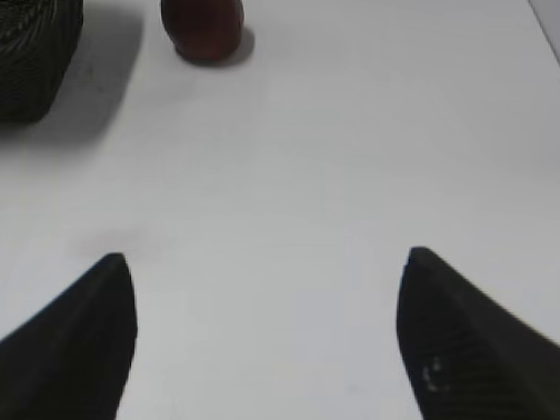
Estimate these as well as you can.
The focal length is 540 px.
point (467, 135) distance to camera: 37.0 centimeters
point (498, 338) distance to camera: 8.5 centimeters
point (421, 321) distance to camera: 10.9 centimeters
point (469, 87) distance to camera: 39.4 centimeters
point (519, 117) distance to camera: 37.5 centimeters
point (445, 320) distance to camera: 9.8 centimeters
